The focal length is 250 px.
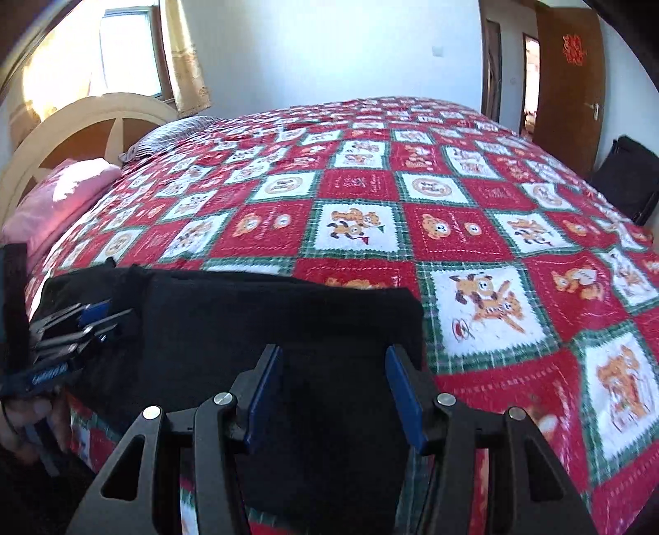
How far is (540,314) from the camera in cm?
13.0

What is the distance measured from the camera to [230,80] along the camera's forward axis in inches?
64.99

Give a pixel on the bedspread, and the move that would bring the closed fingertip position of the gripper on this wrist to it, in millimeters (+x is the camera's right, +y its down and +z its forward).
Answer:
(453, 205), offset (135, -124, 123)

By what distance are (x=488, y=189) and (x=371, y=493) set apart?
35.6 centimetres

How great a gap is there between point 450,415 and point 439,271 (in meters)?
0.136

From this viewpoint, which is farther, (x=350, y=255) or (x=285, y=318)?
(x=350, y=255)

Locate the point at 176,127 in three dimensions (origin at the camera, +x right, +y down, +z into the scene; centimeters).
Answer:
(-88.4, -88.8, 103.1)

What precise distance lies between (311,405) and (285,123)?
87.6cm

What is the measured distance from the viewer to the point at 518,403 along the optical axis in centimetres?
9.6

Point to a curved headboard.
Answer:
[61, 136]

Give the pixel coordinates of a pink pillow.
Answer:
(57, 197)

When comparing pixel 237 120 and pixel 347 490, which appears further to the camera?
pixel 237 120

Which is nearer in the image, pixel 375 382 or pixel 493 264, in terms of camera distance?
pixel 375 382

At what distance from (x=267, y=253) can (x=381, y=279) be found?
102 millimetres

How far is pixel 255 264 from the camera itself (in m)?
0.210

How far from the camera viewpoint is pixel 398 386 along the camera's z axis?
92 millimetres

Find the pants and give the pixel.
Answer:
(247, 312)

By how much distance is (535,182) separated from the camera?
293mm

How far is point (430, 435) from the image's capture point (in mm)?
61

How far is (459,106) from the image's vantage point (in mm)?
870

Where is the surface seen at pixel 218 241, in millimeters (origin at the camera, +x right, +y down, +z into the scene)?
(-117, -43, 242)
